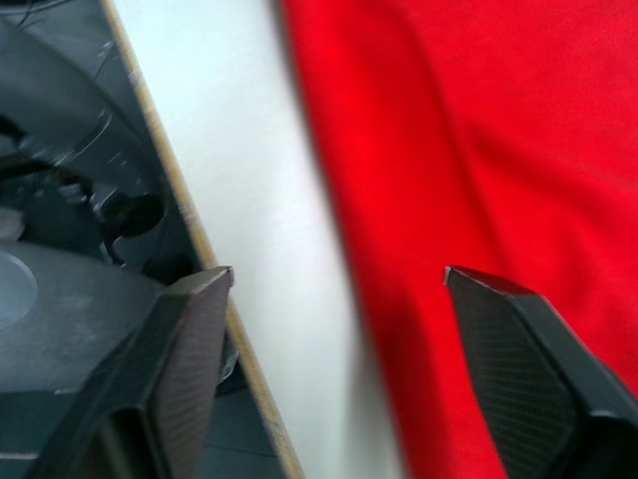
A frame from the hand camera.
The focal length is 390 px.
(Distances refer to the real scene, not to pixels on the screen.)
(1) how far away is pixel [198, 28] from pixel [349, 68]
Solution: 6.9 cm
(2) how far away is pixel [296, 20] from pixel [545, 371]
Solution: 16.5 cm
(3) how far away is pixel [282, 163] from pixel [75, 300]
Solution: 21.4 cm
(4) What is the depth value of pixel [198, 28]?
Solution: 17.0 cm
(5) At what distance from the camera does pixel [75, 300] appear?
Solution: 27.3 cm
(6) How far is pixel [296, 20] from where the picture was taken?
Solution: 17.1 cm
